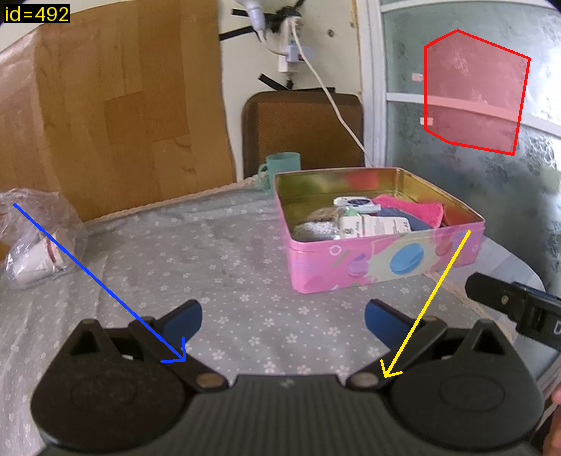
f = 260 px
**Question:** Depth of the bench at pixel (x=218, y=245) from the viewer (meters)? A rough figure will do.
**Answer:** I'd say 0.42 m.

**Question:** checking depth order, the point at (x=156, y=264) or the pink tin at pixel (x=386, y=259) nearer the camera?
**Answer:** the pink tin at pixel (x=386, y=259)

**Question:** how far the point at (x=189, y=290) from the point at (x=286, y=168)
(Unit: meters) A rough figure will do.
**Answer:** 0.36 m or so.

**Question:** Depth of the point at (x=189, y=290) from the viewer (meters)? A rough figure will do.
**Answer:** It's roughly 0.31 m from the lens.

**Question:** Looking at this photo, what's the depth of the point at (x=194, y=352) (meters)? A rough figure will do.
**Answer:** About 0.23 m.

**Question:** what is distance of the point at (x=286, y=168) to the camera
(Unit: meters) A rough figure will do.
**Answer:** The depth is 0.57 m.

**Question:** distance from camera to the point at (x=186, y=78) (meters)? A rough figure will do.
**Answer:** Its depth is about 0.43 m.

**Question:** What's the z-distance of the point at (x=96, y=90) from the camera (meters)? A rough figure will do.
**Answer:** Approximately 0.34 m.

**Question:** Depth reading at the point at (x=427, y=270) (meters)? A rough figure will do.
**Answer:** 0.31 m or so.

